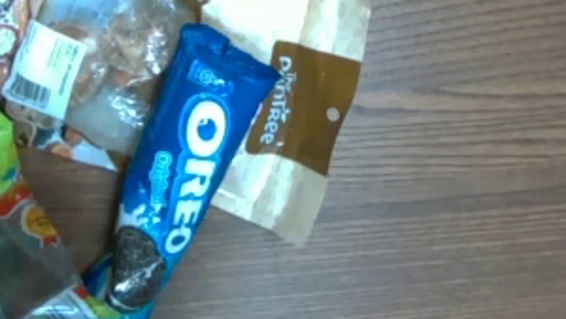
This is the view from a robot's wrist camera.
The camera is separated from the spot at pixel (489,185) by 41.9 cm.
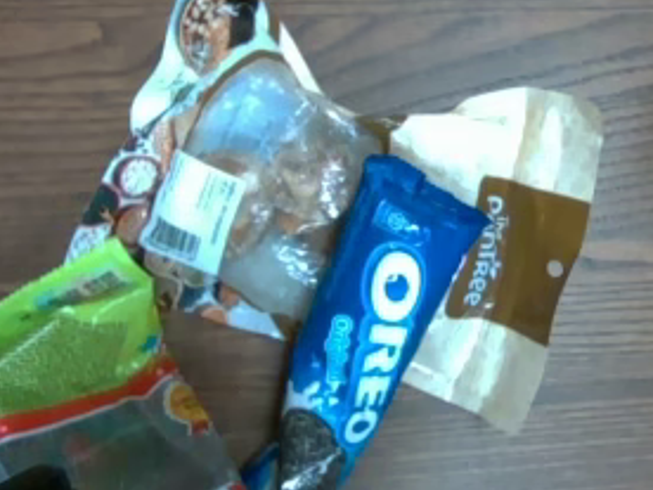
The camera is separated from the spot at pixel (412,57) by 38.9 cm.
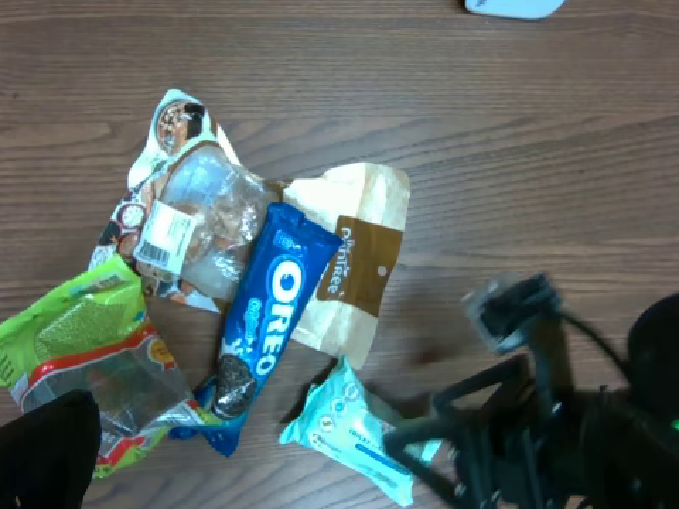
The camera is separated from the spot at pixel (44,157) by 35.6 cm.
